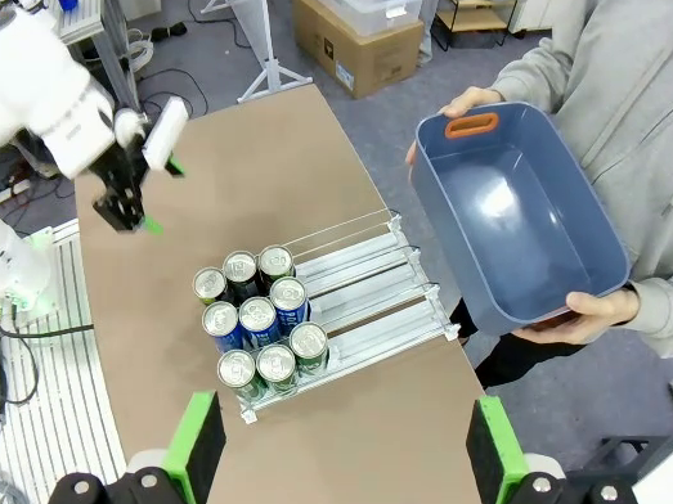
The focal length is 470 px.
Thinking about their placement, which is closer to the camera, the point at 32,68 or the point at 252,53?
the point at 32,68

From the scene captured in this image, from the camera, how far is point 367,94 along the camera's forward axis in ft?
7.251

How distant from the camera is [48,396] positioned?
0.821m

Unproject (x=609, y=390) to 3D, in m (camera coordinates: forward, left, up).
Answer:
(1.572, -1.096, -0.540)

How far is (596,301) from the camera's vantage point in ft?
1.464

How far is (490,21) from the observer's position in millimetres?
2297

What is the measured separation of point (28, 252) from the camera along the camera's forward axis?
2.858 feet

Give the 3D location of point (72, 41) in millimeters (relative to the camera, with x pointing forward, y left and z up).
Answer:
(1431, 995, 813)

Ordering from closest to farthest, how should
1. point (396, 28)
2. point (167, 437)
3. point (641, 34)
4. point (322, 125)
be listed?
point (641, 34) → point (167, 437) → point (322, 125) → point (396, 28)

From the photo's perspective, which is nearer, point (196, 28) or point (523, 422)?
point (523, 422)

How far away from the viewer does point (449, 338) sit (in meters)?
0.757

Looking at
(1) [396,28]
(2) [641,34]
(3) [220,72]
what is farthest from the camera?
(3) [220,72]

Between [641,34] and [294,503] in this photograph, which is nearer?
[641,34]

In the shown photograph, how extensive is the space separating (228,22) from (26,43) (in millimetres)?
2527

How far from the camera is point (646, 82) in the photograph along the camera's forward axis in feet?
1.424

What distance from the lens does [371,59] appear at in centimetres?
200.5

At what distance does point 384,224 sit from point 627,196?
451 millimetres

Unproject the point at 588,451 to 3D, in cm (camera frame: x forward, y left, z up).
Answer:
(146.1, -96.4, -74.8)

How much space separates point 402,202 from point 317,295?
1231 mm

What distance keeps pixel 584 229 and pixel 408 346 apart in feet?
1.119

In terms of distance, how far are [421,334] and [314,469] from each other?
28.2cm

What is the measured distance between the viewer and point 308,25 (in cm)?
215.7

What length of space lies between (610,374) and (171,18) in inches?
122.38
